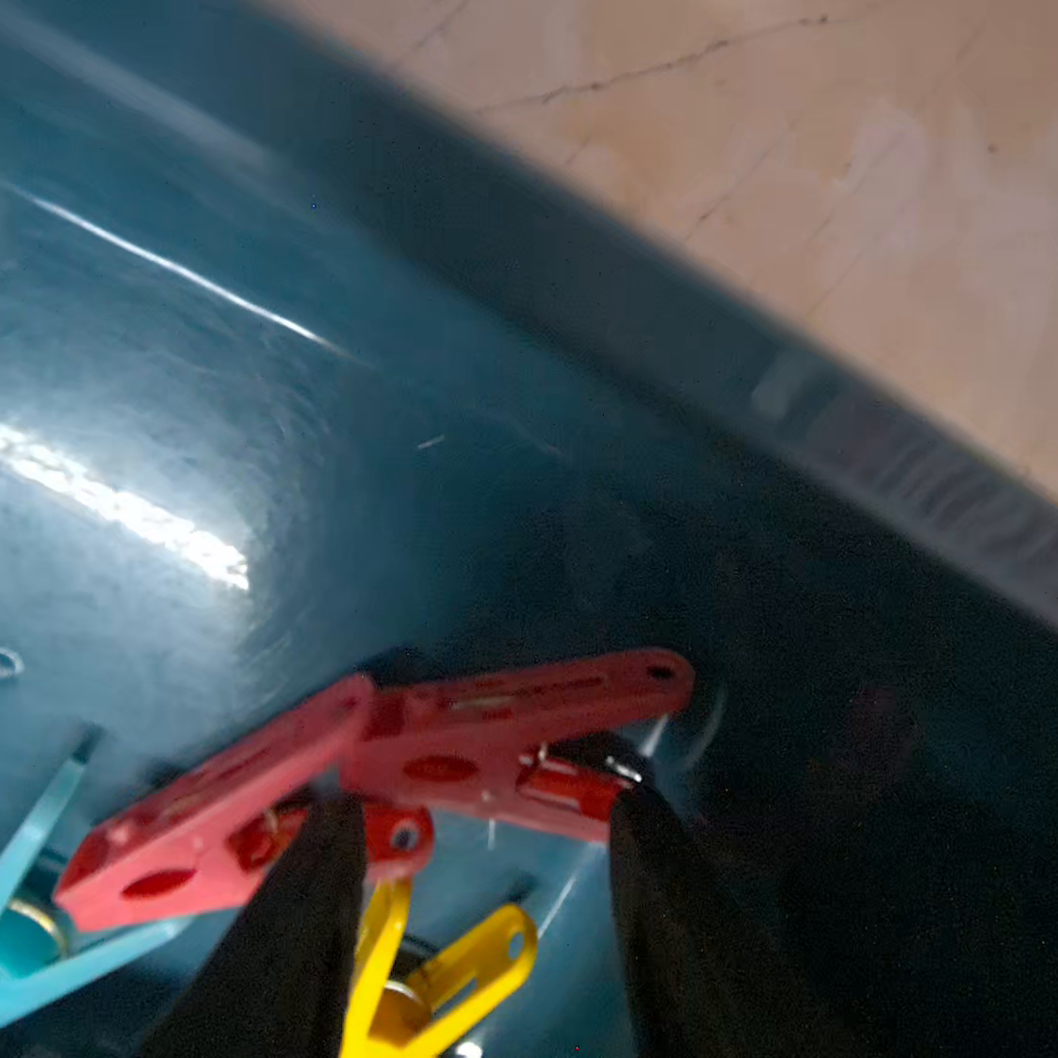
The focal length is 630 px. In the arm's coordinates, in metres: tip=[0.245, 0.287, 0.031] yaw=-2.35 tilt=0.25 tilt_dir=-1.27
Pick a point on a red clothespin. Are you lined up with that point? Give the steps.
Red clothespin: pixel (451, 749)
Going straight down, the gripper lands at: (477, 829)
Offset right in the image ≈ -0.004 m
Offset up in the image ≈ 0.014 m
Image right, in the arm's axes = (cos(yaw), sin(yaw)) = (cos(-2.35), sin(-2.35)) = (-0.703, -0.711)
Image up, in the arm's axes = (-sin(yaw), cos(yaw)) = (0.711, -0.703)
Move = offset right * image right + offset up * image up = -0.004 * (-0.703, -0.711) + 0.014 * (0.711, -0.703) = (0.013, -0.007) m
New position = tip + move = (0.245, 0.287) + (0.013, -0.007) = (0.258, 0.280) m
Distance to move = sqrt(0.013^2 + (-0.007)^2) = 0.015 m
Lined up (within 0.02 m)? 0.015 < 0.02, so yes
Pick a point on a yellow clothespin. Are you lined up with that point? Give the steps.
Yellow clothespin: pixel (395, 1024)
Going straight down, the gripper lands at: (477, 829)
Offset right in the image ≈ -0.014 m
Offset up in the image ≈ -0.040 m
Image right, in the arm's axes = (cos(yaw), sin(yaw)) = (cos(-2.35), sin(-2.35)) = (-0.703, -0.711)
Image up, in the arm's axes = (-sin(yaw), cos(yaw)) = (0.711, -0.703)
Move = offset right * image right + offset up * image up = -0.014 * (-0.703, -0.711) + (-0.040) * (0.711, -0.703) = (-0.019, 0.038) m
New position = tip + move = (0.245, 0.287) + (-0.019, 0.038) = (0.226, 0.325) m
Distance to move = sqrt((-0.019)^2 + 0.038^2) = 0.042 m
Lined up (within 0.02 m)? 0.042 >= 0.02, so no
